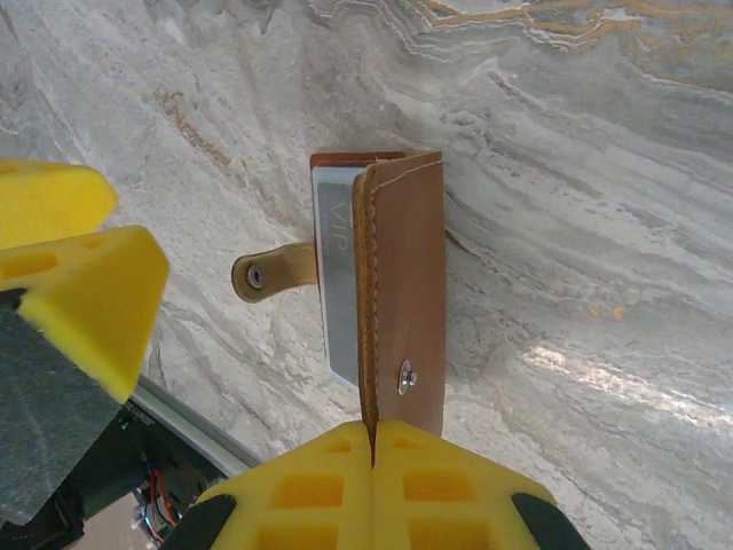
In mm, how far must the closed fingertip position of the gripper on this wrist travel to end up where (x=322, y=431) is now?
172

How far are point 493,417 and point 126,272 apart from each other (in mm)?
150

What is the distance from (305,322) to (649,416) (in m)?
0.158

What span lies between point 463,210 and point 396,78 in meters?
0.057

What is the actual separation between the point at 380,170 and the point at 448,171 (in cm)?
7.7

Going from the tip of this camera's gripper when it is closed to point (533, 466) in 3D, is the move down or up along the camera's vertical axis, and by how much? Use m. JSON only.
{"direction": "down", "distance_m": 0.044}

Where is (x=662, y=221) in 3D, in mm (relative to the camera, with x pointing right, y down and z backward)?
(90, -16, -136)

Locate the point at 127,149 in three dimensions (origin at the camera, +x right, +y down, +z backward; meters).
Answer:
(-0.158, -0.083, -0.293)

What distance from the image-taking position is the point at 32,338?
0.085 metres

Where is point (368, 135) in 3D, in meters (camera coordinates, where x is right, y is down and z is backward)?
(0.000, -0.058, -0.187)

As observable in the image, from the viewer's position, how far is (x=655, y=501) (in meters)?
0.159

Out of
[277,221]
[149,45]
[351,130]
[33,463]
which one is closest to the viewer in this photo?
[33,463]

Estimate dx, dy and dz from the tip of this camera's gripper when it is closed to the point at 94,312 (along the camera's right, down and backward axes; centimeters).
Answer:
(-5.9, -2.8, -0.1)

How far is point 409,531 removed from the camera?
56mm

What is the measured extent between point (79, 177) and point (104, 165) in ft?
0.641

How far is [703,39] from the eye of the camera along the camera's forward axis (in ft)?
0.392

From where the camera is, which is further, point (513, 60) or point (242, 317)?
point (242, 317)

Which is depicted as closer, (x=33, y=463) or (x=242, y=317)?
(x=33, y=463)

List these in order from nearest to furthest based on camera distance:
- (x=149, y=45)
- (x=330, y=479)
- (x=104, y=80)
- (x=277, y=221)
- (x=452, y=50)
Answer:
1. (x=330, y=479)
2. (x=452, y=50)
3. (x=277, y=221)
4. (x=149, y=45)
5. (x=104, y=80)

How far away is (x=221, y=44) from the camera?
0.220 meters

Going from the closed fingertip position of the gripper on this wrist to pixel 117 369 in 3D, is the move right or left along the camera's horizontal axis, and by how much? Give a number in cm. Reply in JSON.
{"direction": "left", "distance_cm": 5.7}

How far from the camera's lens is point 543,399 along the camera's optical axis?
0.568ft

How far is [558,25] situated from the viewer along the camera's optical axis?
13.8cm

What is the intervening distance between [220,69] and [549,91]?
162mm

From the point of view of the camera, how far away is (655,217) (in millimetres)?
136

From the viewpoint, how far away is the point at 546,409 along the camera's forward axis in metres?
0.173

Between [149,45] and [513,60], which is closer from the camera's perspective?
[513,60]
